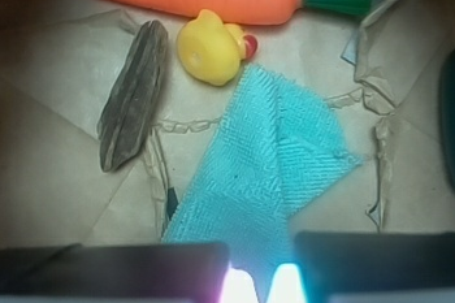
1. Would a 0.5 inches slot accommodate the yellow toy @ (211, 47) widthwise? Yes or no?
no
